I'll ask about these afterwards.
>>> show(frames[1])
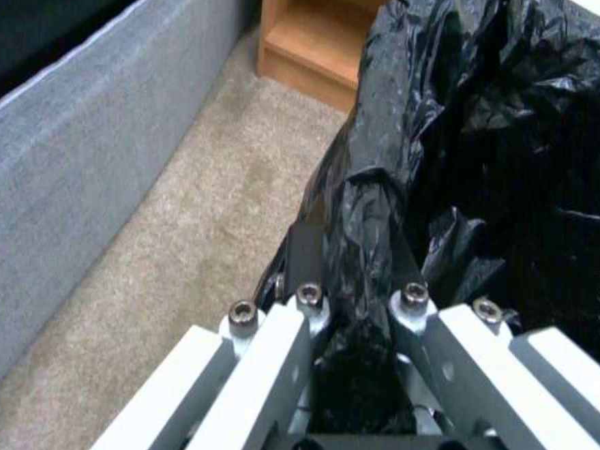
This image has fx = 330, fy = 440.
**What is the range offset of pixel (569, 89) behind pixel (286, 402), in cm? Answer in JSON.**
{"answer_cm": 7.9}

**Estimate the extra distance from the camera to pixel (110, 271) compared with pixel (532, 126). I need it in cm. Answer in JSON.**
{"answer_cm": 26.5}

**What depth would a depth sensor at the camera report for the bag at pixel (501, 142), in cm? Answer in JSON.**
{"answer_cm": 17.8}

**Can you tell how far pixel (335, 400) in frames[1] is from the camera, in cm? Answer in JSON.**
{"answer_cm": 9.6}

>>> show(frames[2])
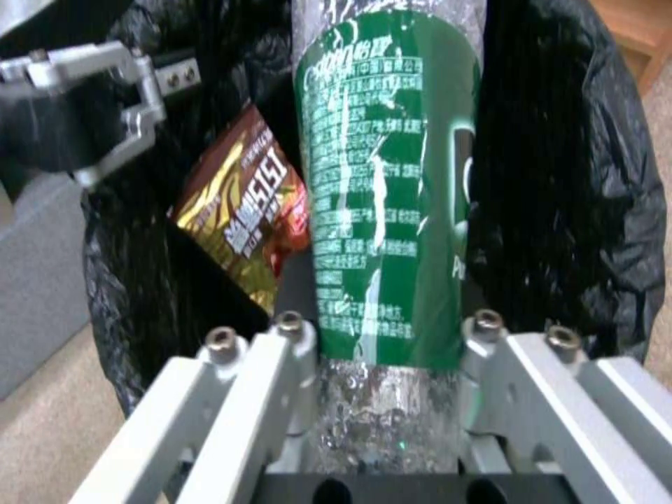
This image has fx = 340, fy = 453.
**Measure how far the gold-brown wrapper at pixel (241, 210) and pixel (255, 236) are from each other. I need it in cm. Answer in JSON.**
{"answer_cm": 1.7}

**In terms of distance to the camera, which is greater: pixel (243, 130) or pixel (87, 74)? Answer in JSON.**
{"answer": "pixel (243, 130)"}

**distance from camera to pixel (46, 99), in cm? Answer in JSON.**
{"answer_cm": 13.8}

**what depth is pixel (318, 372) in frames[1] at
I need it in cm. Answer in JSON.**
{"answer_cm": 9.3}

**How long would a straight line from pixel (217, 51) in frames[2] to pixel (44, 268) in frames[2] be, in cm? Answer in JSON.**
{"answer_cm": 42.4}

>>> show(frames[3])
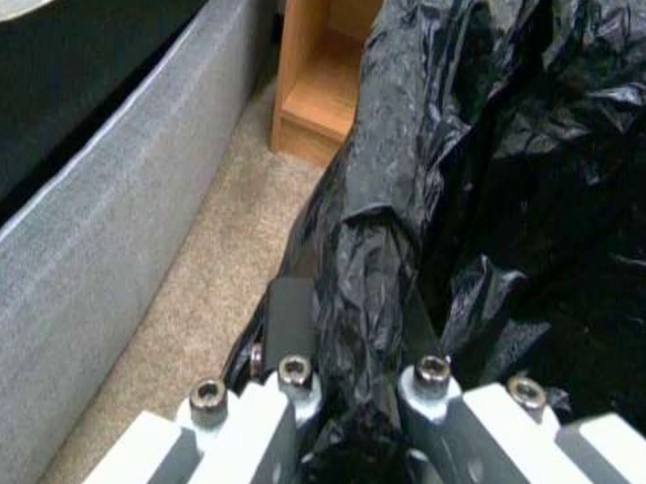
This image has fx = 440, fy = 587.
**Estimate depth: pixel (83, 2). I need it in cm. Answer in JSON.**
{"answer_cm": 34.0}

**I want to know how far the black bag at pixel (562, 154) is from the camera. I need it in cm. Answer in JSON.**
{"answer_cm": 18.0}

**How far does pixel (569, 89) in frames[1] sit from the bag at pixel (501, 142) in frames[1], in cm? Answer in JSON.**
{"answer_cm": 3.5}

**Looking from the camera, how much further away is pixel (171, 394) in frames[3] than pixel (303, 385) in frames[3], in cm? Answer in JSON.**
{"answer_cm": 37.3}

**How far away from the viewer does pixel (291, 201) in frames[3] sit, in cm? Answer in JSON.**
{"answer_cm": 70.2}

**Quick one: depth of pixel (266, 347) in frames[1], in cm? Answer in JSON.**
{"answer_cm": 7.9}

